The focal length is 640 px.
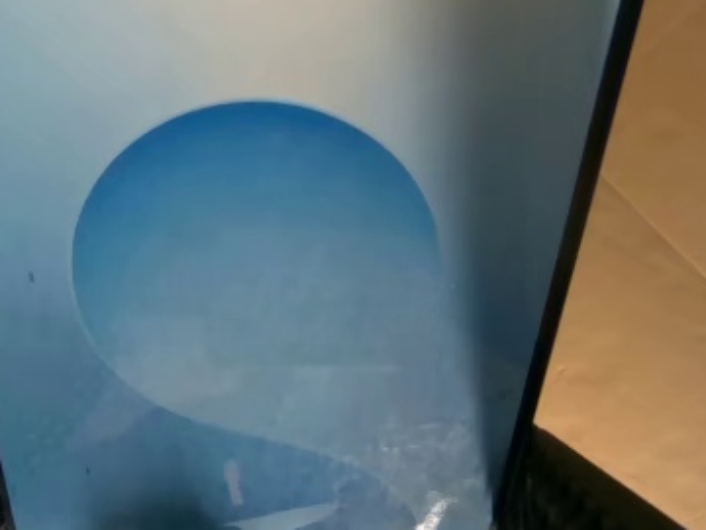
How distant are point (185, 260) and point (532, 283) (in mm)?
41

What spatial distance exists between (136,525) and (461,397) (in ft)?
0.156

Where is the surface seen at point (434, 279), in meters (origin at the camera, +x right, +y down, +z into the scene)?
(0.009, 0.002, 0.077)

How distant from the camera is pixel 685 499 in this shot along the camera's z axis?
35.12 inches

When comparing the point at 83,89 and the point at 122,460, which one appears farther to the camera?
the point at 122,460

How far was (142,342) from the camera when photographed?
7.5 centimetres

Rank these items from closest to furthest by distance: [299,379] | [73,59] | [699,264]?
[73,59]
[299,379]
[699,264]

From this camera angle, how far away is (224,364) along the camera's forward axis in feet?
0.257

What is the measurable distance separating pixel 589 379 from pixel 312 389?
34.96 inches

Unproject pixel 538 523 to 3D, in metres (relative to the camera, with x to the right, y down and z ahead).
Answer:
(0.023, 0.033, 0.087)

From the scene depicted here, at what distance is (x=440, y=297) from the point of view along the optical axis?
7.9 centimetres

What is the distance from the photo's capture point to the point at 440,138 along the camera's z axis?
0.070m

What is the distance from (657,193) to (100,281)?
85.5 centimetres

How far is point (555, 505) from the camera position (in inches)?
3.26

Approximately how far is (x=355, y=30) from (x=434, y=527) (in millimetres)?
69

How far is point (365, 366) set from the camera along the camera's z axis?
3.20 inches

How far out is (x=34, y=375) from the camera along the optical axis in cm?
7.4

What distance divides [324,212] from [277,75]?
16mm

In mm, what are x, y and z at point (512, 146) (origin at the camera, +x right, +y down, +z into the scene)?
(17, -13, 72)

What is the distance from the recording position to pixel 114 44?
60 mm

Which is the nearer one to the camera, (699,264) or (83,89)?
(83,89)

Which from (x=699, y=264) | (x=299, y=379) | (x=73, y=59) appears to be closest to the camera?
(x=73, y=59)

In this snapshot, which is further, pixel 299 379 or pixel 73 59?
pixel 299 379
